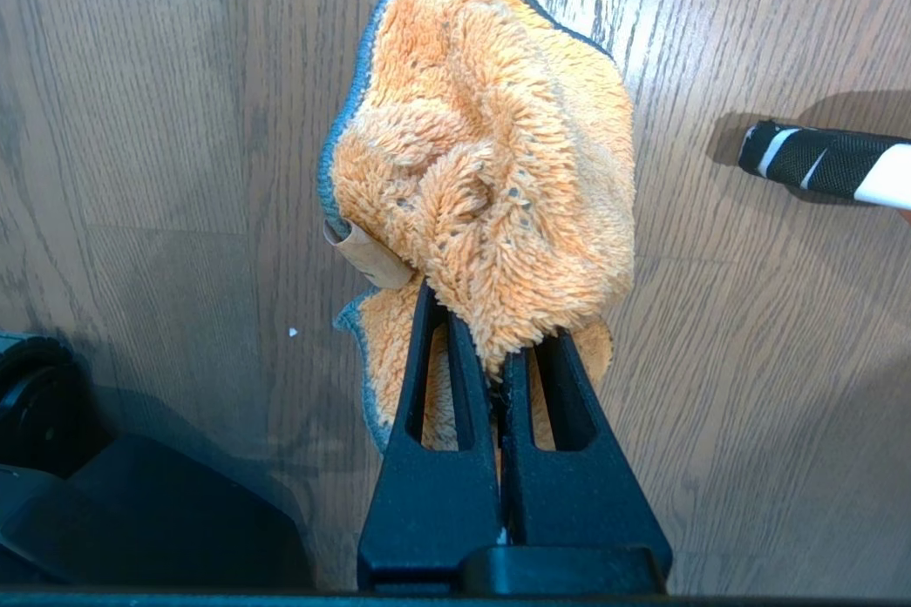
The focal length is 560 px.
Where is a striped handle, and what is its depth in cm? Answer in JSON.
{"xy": [816, 159], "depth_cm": 31.3}
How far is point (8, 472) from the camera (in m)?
0.32
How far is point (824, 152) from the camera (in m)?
0.31
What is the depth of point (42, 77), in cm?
38.6
